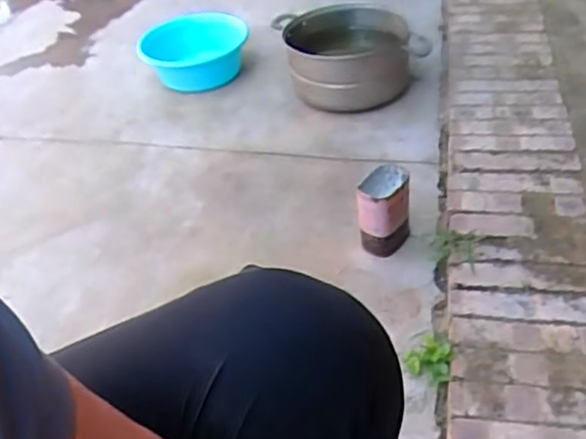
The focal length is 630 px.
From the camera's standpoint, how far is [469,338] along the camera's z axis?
2.875 feet

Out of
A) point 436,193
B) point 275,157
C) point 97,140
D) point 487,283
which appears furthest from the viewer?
point 97,140

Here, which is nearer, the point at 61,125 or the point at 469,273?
the point at 469,273

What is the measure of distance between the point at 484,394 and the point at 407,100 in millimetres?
774

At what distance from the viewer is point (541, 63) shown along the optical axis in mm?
1431

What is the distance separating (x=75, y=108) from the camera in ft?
5.08

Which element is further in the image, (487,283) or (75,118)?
(75,118)

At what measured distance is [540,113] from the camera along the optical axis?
129.3cm

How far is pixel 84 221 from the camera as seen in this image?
1.20 metres

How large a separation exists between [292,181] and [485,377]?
1.891 ft

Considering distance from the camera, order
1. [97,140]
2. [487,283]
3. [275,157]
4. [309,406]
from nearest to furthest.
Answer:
[309,406], [487,283], [275,157], [97,140]

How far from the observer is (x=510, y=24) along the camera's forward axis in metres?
1.58

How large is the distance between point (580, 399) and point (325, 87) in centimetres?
91.0

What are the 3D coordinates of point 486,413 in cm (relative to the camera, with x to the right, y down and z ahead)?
(24.4, 24.5, 78.7)

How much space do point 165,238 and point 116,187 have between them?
0.21 metres

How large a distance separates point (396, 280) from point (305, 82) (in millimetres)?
629

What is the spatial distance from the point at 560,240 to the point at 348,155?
0.47m

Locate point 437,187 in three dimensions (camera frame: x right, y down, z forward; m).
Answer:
(0.279, -0.062, 1.205)

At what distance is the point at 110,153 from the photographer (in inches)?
55.31

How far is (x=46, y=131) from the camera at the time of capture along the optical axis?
4.912 ft

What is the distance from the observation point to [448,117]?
1315 mm

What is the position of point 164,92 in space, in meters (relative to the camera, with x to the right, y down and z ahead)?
(-0.319, -0.316, 1.561)

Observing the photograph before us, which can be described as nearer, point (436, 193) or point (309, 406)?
point (309, 406)
